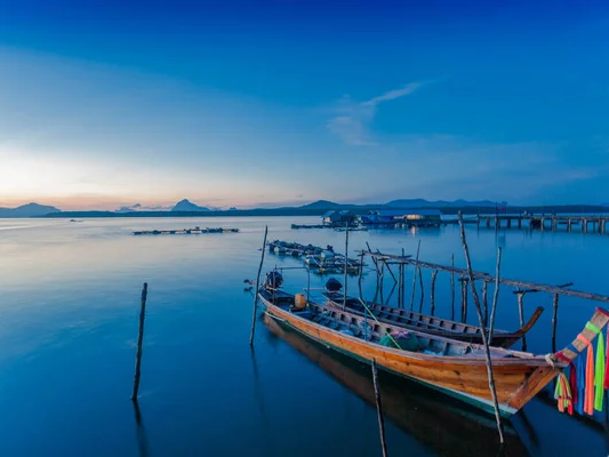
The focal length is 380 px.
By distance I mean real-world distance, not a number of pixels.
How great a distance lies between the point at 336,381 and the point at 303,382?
1098 millimetres

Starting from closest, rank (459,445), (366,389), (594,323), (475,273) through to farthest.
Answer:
(594,323), (459,445), (366,389), (475,273)

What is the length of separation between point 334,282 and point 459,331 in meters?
10.6

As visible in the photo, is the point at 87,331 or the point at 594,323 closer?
the point at 594,323

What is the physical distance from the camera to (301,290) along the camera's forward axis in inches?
1052

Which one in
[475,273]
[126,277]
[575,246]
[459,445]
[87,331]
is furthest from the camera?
[575,246]

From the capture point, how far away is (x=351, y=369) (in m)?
13.0

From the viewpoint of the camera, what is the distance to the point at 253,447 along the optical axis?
9318mm

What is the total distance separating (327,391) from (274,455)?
10.4 feet

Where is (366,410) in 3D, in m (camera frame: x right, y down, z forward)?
(1.74, 5.15, 10.62)

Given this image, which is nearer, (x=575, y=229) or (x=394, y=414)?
(x=394, y=414)

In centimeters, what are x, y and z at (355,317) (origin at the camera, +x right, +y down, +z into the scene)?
(204, 351, 1488)

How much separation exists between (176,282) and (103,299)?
6.35 meters

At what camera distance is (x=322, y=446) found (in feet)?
30.2

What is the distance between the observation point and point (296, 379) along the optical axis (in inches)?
499

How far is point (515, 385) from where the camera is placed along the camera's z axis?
8.33m

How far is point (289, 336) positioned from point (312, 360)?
8.94 ft

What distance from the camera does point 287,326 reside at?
17659 mm

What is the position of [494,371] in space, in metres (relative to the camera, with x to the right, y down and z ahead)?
(4.30, 3.25, 8.50)

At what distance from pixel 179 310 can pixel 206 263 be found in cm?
1798

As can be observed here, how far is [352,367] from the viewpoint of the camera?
13.1 meters

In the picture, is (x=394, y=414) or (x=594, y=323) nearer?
(x=594, y=323)

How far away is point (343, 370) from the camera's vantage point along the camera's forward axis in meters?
13.0
